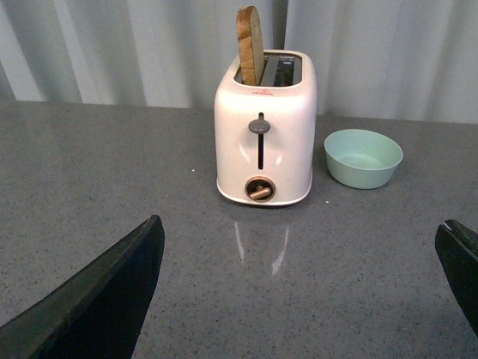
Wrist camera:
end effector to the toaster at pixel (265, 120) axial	0.28 meters
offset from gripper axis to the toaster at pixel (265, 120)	left 0.01 meters, down 0.09 meters
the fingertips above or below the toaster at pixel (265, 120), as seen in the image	below
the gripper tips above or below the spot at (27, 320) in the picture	above
